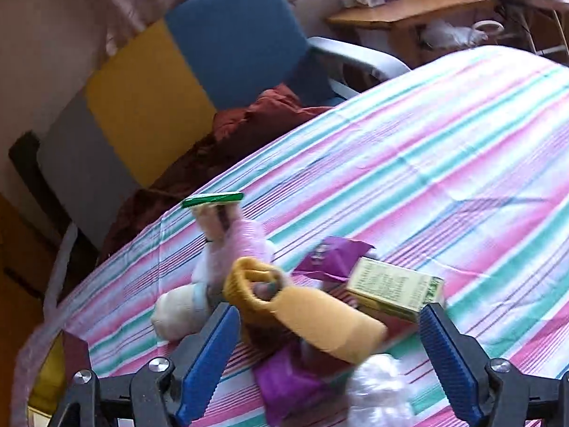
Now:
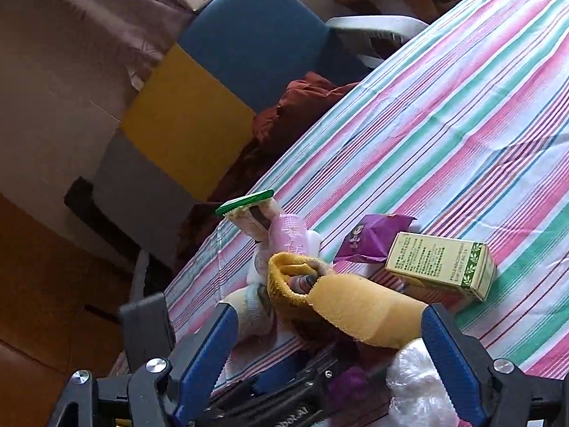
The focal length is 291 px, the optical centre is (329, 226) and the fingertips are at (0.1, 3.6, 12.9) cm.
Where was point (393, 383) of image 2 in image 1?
[354, 392]
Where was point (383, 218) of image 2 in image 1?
[346, 241]
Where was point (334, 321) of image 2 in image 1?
[299, 330]
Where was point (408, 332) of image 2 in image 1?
[367, 348]
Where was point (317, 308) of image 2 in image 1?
[281, 316]
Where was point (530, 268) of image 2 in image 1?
[475, 305]
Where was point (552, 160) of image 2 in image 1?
[505, 217]
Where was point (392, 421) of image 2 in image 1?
out of view
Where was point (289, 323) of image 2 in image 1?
[241, 328]
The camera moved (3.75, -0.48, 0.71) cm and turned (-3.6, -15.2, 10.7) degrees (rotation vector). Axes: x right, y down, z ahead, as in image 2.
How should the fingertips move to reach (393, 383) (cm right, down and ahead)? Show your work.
Same point in image 1: (354, 392)
Lens distortion: large, but it has little effect on this depth
Without the rotation = (354, 392) rotated by (3.6, 15.2, -10.7) degrees = (464, 365)
Shift in x = 464 - 393 = 71 px
Pixels from centre = 464 - 329 = 135 px
Depth = (focal length * move right - pixels from centre * move ahead) / shift = (291 * 3.75 - 135 * 0.71) / 71 = (1091.25 - 95.85) / 71 = 995.4 / 71 = 14.0 cm
Right of the camera: about 3.6 cm
Down from the camera: about 8.6 cm
Offset = (right, down, depth) - fingertips = (3.6, 8.6, 14.0) - (0.1, 3.6, 12.9) = (3.5, 5.0, 1.1) cm
Is that point where the fingertips would close? no
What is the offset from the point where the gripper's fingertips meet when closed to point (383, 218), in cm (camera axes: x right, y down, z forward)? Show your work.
Same point in image 1: (346, 241)
Lens distortion: small
Without the rotation = (346, 241) rotated by (3.6, 15.2, -10.7) degrees = (427, 212)
Shift in x = 427 - 383 = 44 px
Pixels from centre = 427 - 329 = 98 px
Depth = (focal length * move right - pixels from centre * move ahead) / shift = (291 * 3.75 - 98 * 0.71) / 44 = (1091.25 - 69.58) / 44 = 1021.67 / 44 = 23.2 cm
Right of the camera = (x - centre x) * depth / focal length = (383 - 329) * 23.2 / 291 = 4.3 cm
Down from the camera = (y - centre y) * depth / focal length = (218 - 226) * 23.2 / 291 = -0.6 cm
Offset = (right, down, depth) - fingertips = (4.3, -0.6, 23.2) - (0.1, 3.6, 12.9) = (4.2, -4.2, 10.3) cm
Is that point where the fingertips would close? no
